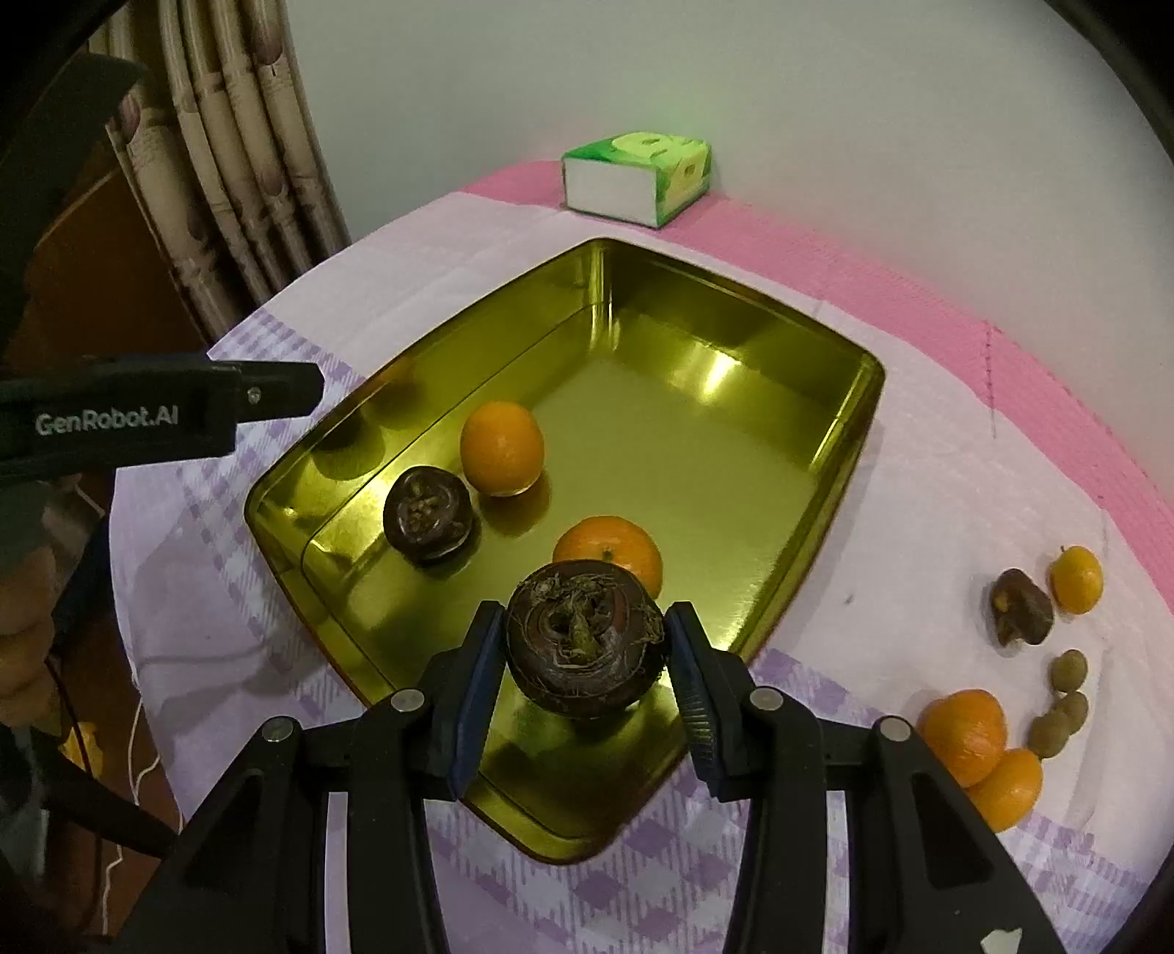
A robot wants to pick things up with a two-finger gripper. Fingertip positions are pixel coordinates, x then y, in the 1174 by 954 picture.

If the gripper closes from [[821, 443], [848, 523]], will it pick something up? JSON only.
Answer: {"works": false, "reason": "slips"}

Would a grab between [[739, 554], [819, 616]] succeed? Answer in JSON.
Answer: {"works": true}

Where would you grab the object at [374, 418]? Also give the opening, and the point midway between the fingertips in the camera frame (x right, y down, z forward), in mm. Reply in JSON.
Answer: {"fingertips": [[750, 565], [810, 605]], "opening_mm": 27, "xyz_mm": [70, 31, 149]}

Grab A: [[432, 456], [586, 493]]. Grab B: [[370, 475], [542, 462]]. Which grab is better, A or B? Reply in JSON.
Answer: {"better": "A", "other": "blocked"}

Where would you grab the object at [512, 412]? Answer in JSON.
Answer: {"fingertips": [[442, 458], [559, 509]]}

